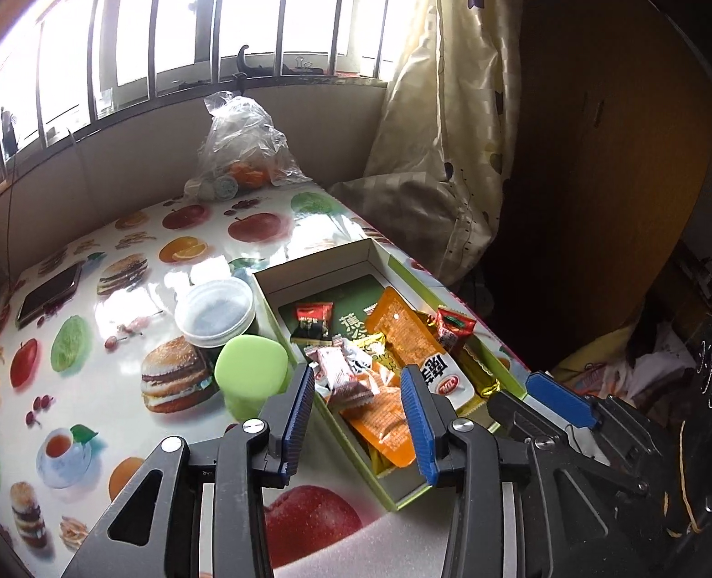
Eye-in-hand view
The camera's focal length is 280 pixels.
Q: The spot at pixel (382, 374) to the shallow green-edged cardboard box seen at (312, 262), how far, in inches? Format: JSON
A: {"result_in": 5.8}
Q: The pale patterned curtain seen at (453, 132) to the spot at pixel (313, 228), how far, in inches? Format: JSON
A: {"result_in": 16.1}
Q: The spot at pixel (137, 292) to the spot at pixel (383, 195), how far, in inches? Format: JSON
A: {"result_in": 21.6}
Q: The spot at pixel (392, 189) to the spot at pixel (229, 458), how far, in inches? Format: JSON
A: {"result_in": 25.5}
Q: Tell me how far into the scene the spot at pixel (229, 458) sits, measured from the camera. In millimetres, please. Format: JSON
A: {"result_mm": 60}
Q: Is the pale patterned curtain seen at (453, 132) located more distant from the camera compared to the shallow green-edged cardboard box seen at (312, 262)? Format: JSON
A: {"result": true}
